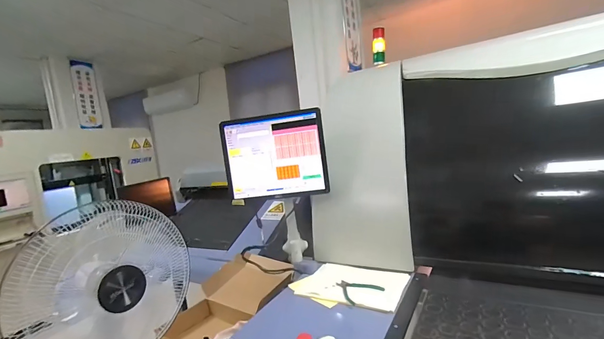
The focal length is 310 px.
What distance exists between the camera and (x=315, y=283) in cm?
101.4

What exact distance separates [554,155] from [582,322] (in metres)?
1.145

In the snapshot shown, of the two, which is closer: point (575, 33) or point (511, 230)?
point (575, 33)

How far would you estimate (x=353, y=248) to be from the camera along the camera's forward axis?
44.71 inches

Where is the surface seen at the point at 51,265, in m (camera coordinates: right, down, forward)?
(-0.670, 0.257, 0.798)

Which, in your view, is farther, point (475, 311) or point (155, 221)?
point (155, 221)

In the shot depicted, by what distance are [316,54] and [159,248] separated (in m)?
1.563

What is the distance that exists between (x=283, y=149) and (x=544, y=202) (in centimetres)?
144.8

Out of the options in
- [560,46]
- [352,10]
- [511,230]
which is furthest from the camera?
[352,10]

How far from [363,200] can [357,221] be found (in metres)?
0.082

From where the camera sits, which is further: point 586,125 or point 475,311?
point 586,125

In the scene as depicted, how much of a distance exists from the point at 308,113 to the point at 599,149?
1.282m

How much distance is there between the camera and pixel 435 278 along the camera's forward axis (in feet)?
3.347

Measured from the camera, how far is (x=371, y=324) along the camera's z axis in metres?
0.787

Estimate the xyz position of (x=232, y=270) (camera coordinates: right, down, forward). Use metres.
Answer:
(-0.354, 0.516, 1.557)

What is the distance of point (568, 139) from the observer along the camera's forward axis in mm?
1489

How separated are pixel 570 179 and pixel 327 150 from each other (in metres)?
1.195

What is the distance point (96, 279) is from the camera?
0.911 metres

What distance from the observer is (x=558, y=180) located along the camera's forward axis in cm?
152.9

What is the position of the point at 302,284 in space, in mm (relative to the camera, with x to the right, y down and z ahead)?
(1, 384, 1024)

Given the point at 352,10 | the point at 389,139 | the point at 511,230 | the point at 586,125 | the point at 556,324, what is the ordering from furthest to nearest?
the point at 352,10 > the point at 511,230 > the point at 586,125 > the point at 389,139 > the point at 556,324

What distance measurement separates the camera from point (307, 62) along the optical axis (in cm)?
208.4

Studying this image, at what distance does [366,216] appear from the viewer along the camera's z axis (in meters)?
1.130
